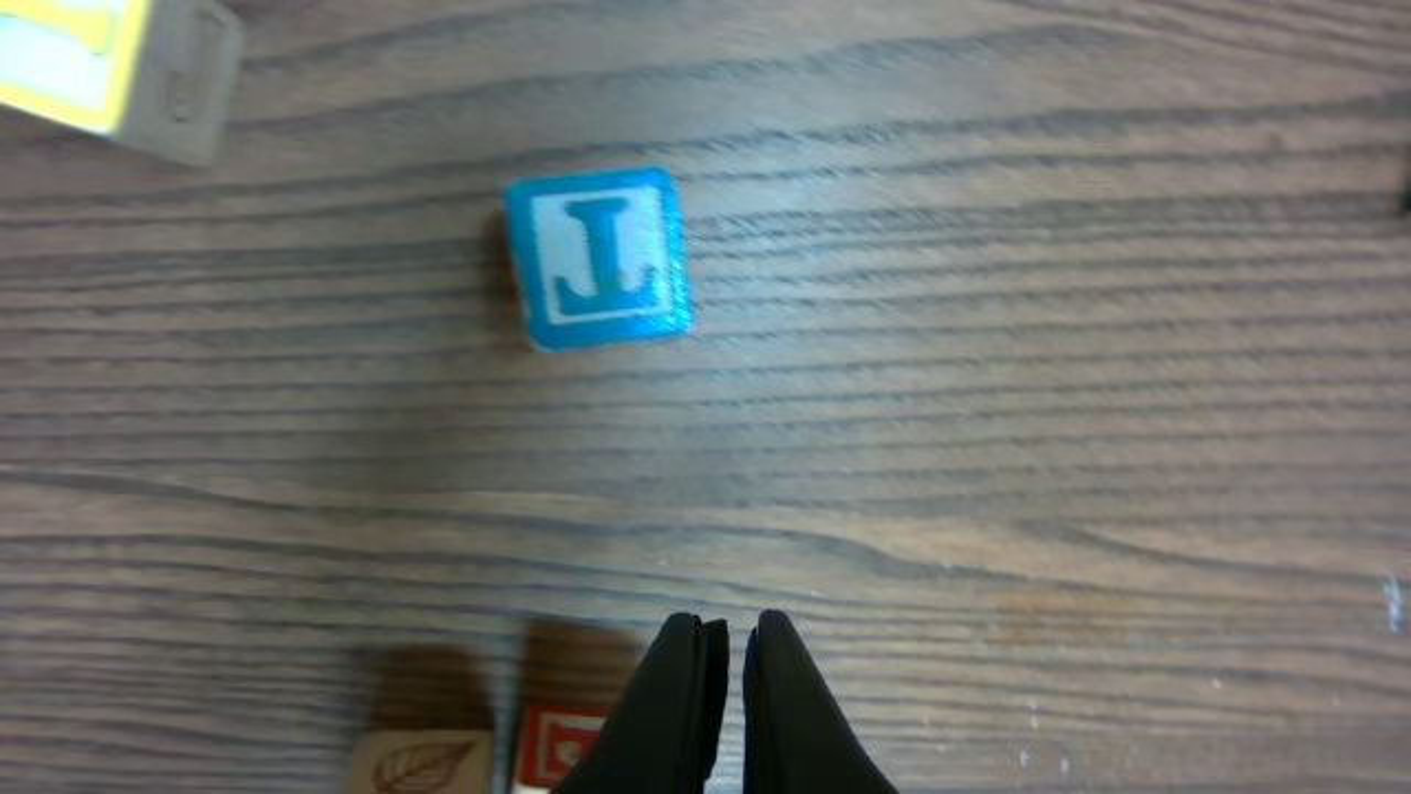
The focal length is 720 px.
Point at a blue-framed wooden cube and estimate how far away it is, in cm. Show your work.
Pixel: (596, 221)
Endpoints: (589, 175), (609, 341)
Span in the image = √((609 − 589)² + (341 − 175)²) = 167 px
Physical span ≈ 2.9 cm
Distance = focal length × physical span ÷ span in the image = 720 × 2.9 ÷ 167 = 12.5 cm
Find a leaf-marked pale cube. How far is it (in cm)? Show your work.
Pixel: (424, 759)
Endpoints: (351, 762), (492, 762)
Span in the image = 492 − 351 = 141 px
Physical span ≈ 2.9 cm
Distance = focal length × physical span ÷ span in the image = 720 × 2.9 ÷ 141 = 14.8 cm
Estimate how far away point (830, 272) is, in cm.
16.4
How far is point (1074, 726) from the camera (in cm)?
19.2
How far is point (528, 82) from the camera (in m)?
0.149
